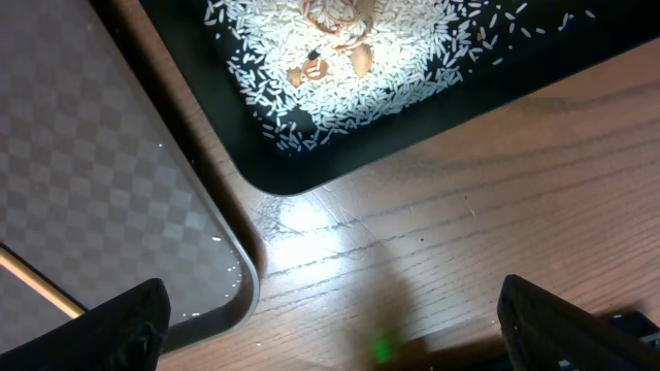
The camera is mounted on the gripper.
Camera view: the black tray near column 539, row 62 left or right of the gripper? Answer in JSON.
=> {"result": "right"}
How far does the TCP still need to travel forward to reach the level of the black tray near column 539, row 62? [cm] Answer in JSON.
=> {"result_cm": 11.8}
